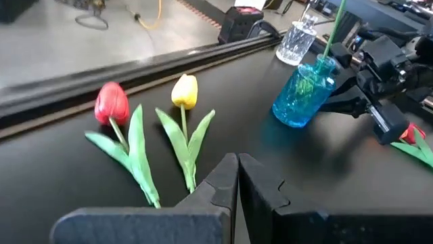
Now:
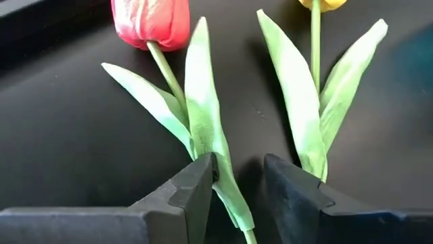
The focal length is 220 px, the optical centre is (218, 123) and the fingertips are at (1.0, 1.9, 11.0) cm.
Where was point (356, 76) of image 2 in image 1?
[203, 129]
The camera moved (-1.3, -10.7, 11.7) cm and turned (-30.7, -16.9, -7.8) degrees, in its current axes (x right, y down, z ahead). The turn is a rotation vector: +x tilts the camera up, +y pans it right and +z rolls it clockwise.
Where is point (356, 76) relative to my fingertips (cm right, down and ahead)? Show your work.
Match in image 1: (203, 129)
Lens distortion: small
Corrected for the turn = (203, 129) rotated by (30.7, 16.9, 7.8) degrees = (282, 1)
Disparity in y = 1 - 76 = -75 px
Pixels from centre = 1 - 123 = -122 px
Depth = (focal length · move down - pixels from centre · move ahead) / disparity = (220 · (-10.7) - (-122) · 11.7) / (-75) = (-2354 - (-1427.4)) / (-75) = -926.6 / (-75) = 12.4 cm
Right of the camera ≈ 8.0 cm
Down from the camera ≈ -2.7 cm
From the fingertips = (right, down, depth) - fingertips = (8.0, -2.7, 12.4) - (1.0, 1.9, 11.0) = (7.0, -4.6, 1.4) cm
Would closing now pinch that exact spot? no
